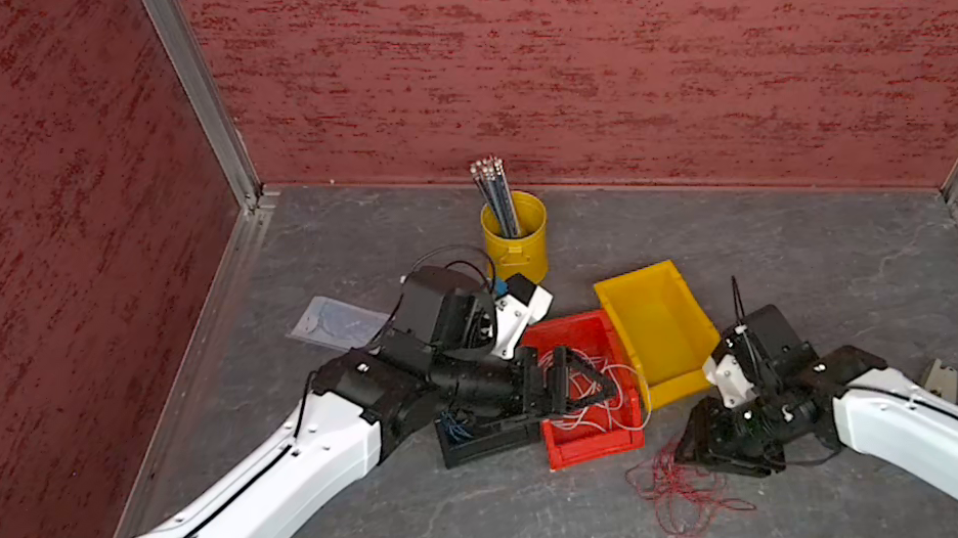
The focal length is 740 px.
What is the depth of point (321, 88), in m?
1.115
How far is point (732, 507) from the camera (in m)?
0.899
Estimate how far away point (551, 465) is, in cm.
90.6
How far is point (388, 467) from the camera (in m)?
0.926
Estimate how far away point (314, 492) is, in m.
0.518
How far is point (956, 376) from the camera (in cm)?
99.4
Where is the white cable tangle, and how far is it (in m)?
(614, 509), 0.895 m
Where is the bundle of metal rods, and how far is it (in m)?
(489, 172), 1.011 m
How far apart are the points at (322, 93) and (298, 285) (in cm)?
29.3
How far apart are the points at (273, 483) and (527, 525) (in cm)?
45.5
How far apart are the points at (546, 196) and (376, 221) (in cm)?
28.0
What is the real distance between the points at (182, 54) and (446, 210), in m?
0.433
